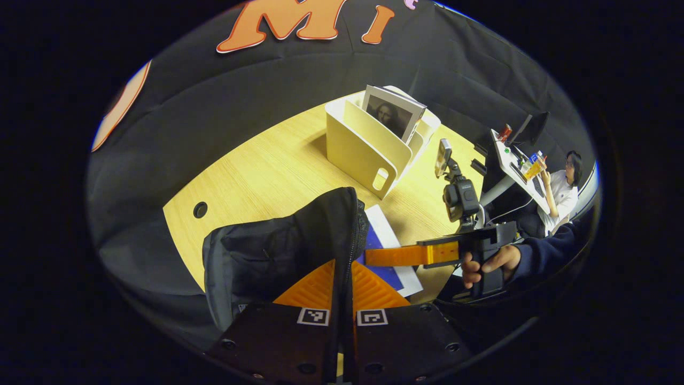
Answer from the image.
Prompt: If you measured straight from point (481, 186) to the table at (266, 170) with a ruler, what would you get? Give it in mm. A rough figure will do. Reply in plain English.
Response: Point (481, 186) and the table at (266, 170) sit about 768mm from each other.

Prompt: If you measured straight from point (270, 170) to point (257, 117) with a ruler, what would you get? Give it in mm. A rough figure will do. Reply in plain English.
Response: Point (270, 170) and point (257, 117) sit about 222mm from each other.

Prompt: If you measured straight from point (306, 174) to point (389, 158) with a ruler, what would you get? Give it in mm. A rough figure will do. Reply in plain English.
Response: Point (306, 174) and point (389, 158) sit about 232mm from each other.

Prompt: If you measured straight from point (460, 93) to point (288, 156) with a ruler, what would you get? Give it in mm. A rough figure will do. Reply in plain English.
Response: Point (460, 93) and point (288, 156) sit about 1114mm from each other.

